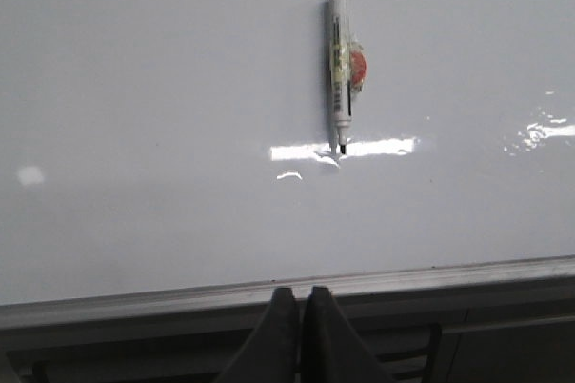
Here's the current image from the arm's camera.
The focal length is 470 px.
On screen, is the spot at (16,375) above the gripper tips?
no
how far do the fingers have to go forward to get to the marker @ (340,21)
~11.2 inches
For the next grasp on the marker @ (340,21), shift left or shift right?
right
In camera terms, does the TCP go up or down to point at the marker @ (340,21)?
up
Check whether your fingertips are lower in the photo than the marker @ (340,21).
yes
